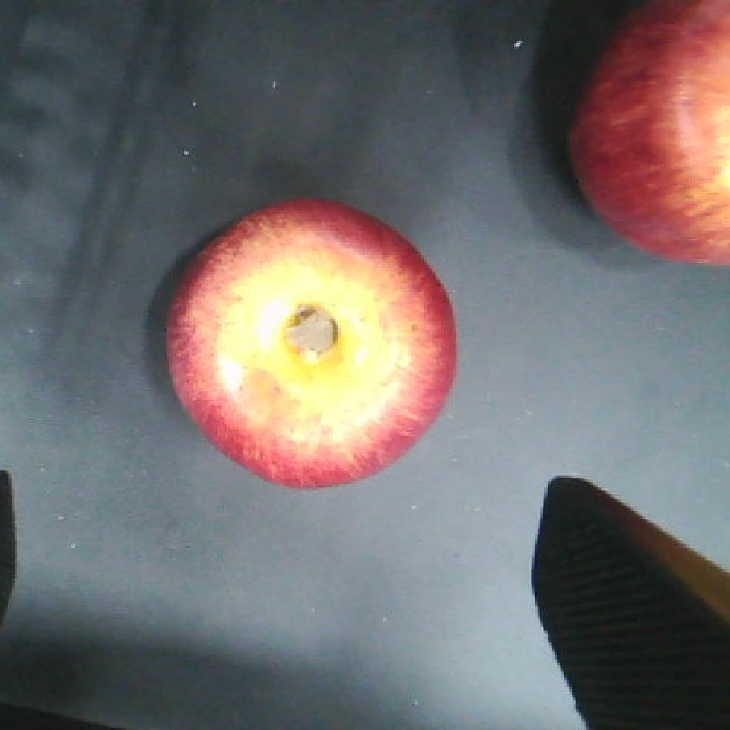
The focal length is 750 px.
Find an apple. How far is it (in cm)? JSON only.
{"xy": [312, 335], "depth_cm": 18.7}
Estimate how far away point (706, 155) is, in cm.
19.4
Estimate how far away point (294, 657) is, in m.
0.27
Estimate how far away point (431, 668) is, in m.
0.27
